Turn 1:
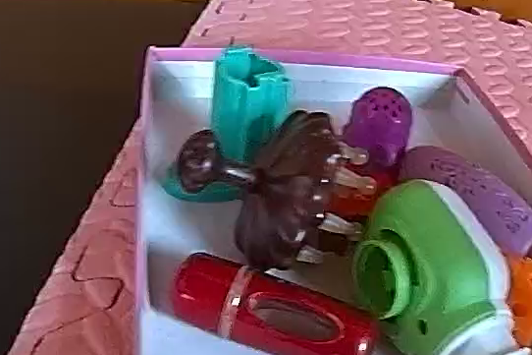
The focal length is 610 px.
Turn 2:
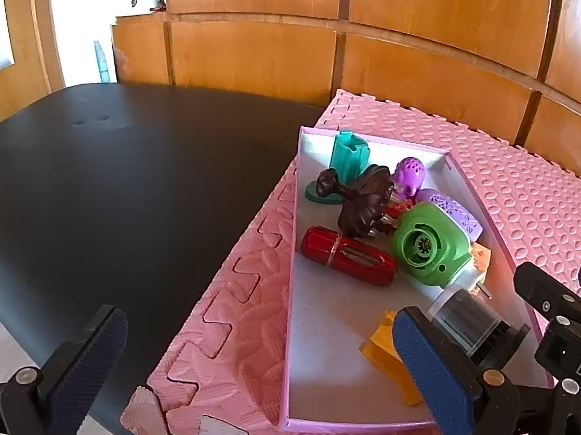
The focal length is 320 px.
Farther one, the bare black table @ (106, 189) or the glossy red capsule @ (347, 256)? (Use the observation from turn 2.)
bare black table
